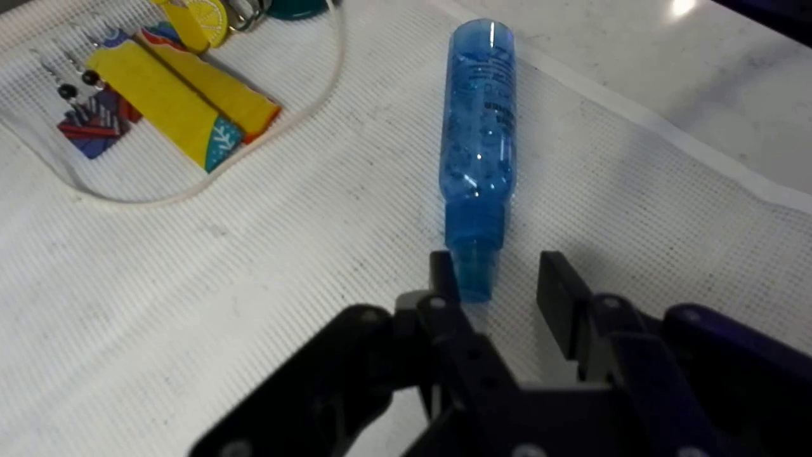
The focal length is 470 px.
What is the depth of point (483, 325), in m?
0.18
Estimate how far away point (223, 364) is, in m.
0.18
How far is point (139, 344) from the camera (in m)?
0.18
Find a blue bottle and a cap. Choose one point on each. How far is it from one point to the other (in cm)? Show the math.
Blue bottle: at (479, 126), depth ≈ 18.9 cm
Cap: at (475, 273), depth ≈ 17.2 cm
Gap across the image ≈ 5.8 cm
Depth gap = 18.9 − 17.2 = 1.7 cm
Straight-line distance = √(gap across the image² + depth gap²) = √(5.8² + 1.7²) = 6.0 cm
